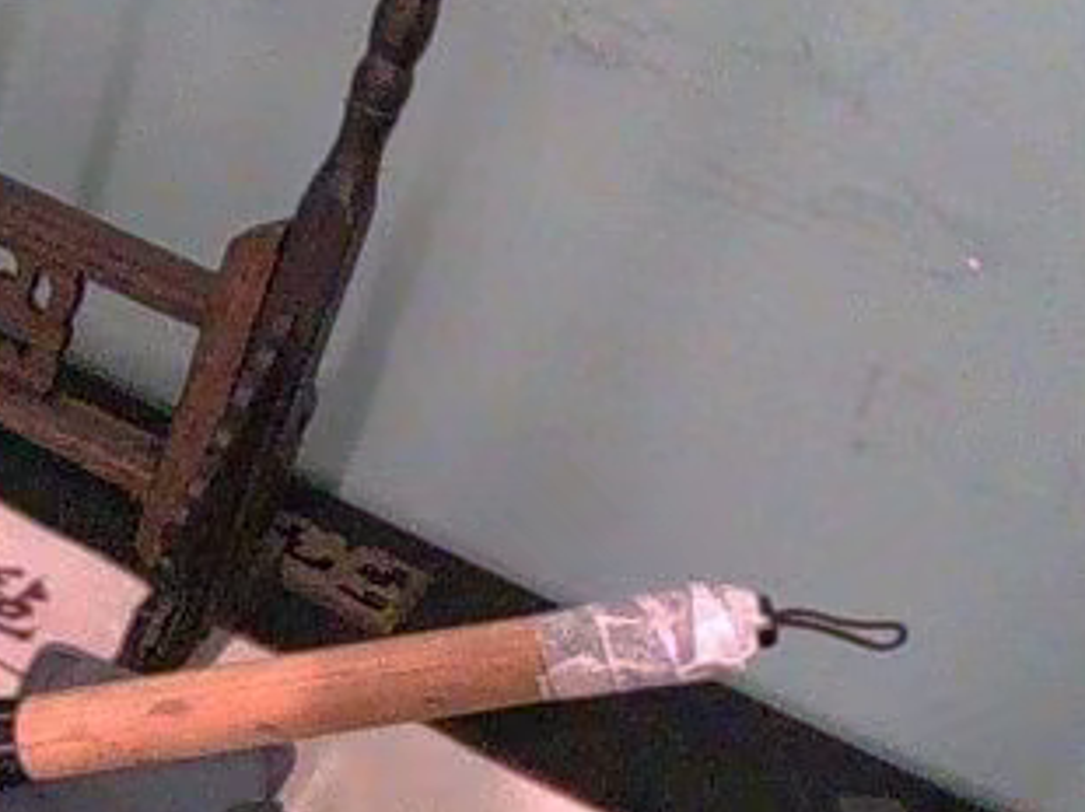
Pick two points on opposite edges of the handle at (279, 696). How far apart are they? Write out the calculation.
Real size ≈ 11.6 cm
Opposite edges: (15, 737), (769, 622)
Size in pixels = √((769 − 15)² + (737 − 622)²) = 763 px
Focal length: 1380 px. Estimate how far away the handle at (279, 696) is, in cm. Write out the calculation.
Distance = focal length × real size ÷ size in pixels = 1380 × 11.6 ÷ 763 = 21.0 cm
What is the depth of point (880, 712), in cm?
44.5
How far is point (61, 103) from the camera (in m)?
0.449
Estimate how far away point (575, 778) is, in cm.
37.9
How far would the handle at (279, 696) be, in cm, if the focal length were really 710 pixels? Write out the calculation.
Distance = focal length × real size ÷ size in pixels = 710 × 11.6 ÷ 763 = 10.8 cm
